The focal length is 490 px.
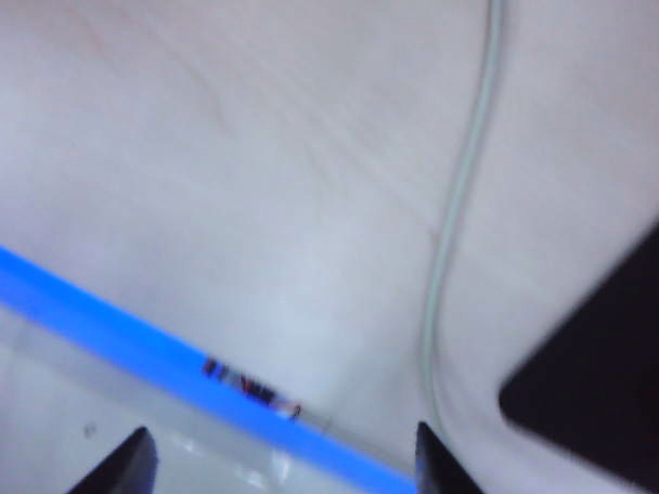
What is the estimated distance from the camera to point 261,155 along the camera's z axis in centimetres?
17.8

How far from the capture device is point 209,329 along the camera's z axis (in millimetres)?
213

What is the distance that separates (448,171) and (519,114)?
2.8 centimetres

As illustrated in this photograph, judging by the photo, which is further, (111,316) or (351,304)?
(111,316)

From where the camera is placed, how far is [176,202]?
0.192m

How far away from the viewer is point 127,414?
24.4 cm

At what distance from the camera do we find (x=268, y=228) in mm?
189

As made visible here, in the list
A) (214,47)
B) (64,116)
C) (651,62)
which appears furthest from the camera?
(64,116)

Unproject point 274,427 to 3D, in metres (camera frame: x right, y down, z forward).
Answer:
(-0.025, 0.083, 0.229)

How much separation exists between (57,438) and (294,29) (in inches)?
9.29

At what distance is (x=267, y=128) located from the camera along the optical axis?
174 millimetres

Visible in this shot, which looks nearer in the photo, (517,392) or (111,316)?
(517,392)

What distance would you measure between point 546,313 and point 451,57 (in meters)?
0.098

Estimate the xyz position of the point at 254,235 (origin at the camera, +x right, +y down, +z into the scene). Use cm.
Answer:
(-2.9, -0.4, 19.1)

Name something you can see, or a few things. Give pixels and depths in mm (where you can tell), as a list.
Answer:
- blue-edged book (145, 346): 224 mm
- cable (455, 208)

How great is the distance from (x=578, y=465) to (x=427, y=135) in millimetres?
152

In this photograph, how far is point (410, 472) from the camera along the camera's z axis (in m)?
0.225

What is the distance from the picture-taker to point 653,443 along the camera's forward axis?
0.191 meters
